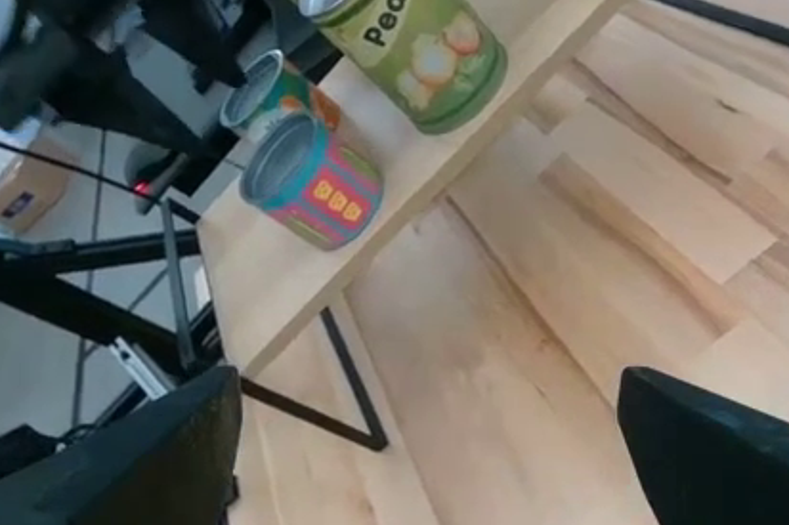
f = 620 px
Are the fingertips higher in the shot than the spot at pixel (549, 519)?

Yes

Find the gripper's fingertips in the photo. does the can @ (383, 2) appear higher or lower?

Higher

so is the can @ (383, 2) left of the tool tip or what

Yes

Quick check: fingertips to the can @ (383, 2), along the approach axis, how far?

22.9 centimeters

